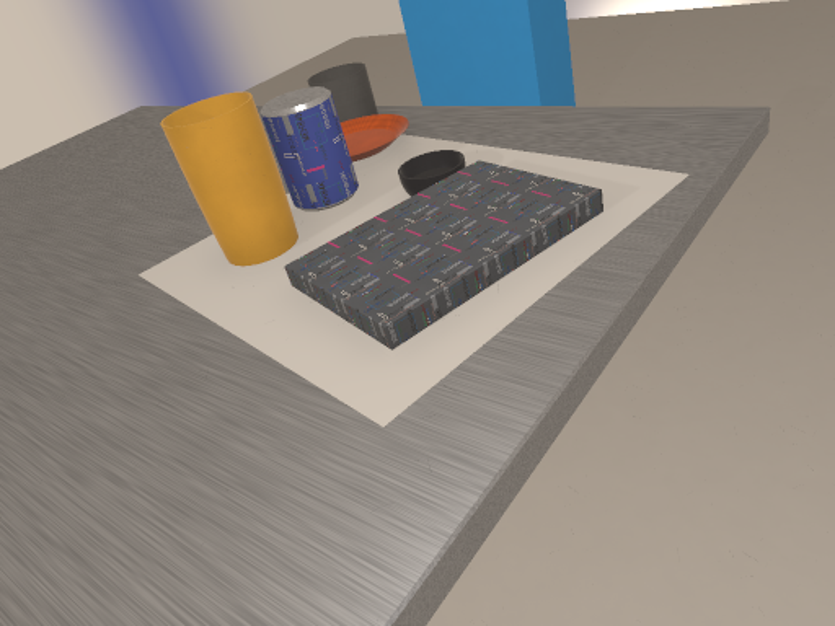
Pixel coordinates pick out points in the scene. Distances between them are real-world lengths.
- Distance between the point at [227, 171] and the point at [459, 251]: 8.6 inches
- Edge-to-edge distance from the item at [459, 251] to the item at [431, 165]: 0.2 inches
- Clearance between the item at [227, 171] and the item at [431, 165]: 4.5 inches
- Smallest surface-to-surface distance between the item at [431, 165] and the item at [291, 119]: 2.1 inches
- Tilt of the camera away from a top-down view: 57°
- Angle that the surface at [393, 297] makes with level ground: 0°
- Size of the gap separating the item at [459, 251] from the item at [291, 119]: 4.0 inches
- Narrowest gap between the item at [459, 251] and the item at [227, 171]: 2.5 inches
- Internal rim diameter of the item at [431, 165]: 2.6 inches
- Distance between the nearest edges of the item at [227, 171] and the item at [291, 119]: 1.1 inches
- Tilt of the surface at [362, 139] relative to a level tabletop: 1°
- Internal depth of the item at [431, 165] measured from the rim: 0.7 inches
